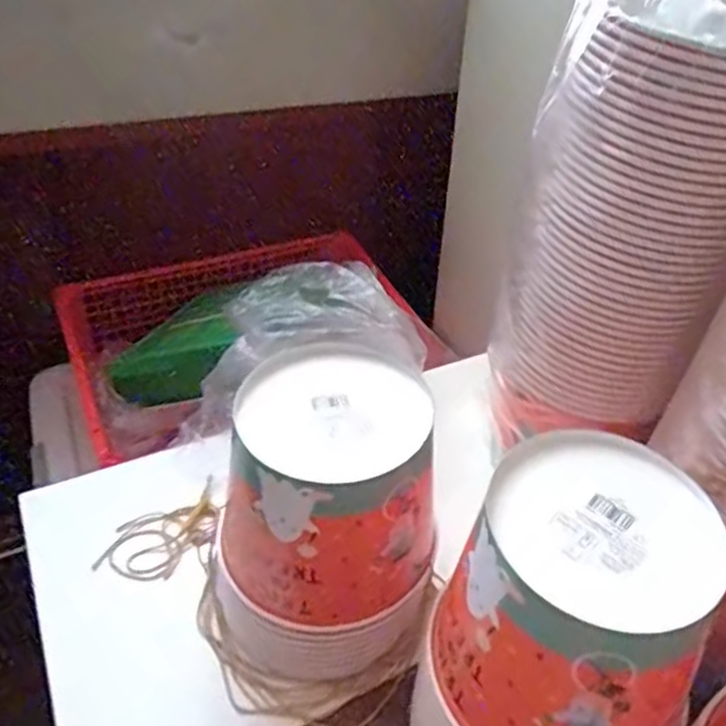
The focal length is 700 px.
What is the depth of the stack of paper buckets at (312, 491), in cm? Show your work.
Opposite edges: (333, 342), (318, 681)
True span: about 24.3 cm
Apparent span = sqrt((333 - 318)^2 + (681 - 342)^2) = 339 px
Distance = focal length * true span / apparent span = 700 * 24.3 / 339 = 50.2 cm
